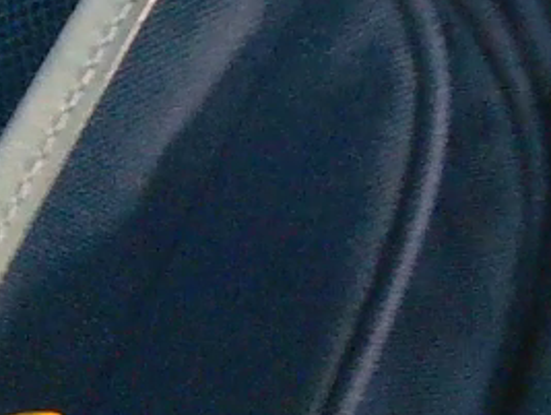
The surface at (x=50, y=1) lies at roughly 121mm from the camera.
The estimated depth of the surface at (x=273, y=15) from the camera is 126mm.
The distance of the surface at (x=31, y=75) from the surface at (x=413, y=182) is about 60mm.
The camera is separated from the surface at (x=430, y=145) by 126mm.
The distance between the camera and the surface at (x=413, y=182) comes out to 126mm.
